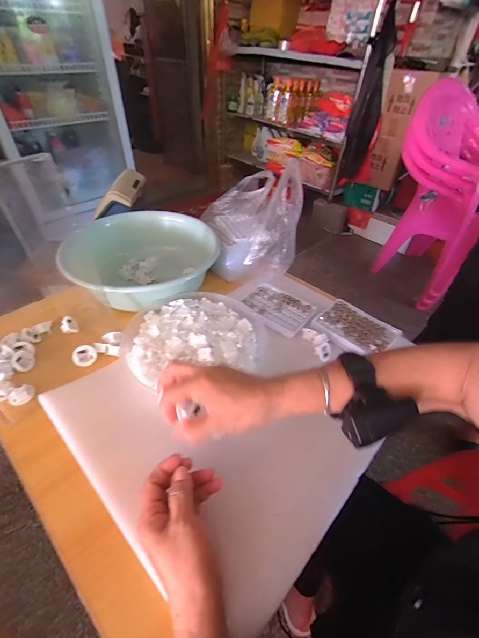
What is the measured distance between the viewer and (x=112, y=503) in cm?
33.9

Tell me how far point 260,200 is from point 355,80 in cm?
211.6

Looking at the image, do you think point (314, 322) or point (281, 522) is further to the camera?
point (314, 322)

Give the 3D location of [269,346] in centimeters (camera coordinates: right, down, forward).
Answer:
(5.1, 4.6, 51.9)

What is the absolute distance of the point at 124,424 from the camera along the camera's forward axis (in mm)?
391

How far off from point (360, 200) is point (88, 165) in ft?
6.346

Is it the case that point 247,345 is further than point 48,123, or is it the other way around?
point 48,123

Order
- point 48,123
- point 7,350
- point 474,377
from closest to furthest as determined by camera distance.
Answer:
point 474,377 → point 7,350 → point 48,123

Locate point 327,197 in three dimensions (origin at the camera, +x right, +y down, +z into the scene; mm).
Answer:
(694, -965, 2392)

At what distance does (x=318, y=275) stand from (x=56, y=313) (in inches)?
72.00

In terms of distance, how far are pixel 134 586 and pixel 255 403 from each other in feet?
0.751

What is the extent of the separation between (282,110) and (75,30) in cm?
146.5

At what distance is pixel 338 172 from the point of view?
7.089ft

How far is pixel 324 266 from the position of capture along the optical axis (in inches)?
79.91

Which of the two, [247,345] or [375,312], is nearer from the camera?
[247,345]

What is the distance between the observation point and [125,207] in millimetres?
991

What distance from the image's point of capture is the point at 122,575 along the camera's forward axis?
0.316 metres

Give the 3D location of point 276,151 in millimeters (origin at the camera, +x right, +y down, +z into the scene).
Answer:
(293, -1317, 2376)

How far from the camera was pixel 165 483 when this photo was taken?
1.057 feet

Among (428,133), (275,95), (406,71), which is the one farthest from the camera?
(275,95)

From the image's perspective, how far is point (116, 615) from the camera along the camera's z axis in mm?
291

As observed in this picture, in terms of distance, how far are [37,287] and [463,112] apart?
7.518ft

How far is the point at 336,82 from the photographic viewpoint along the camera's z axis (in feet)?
7.488
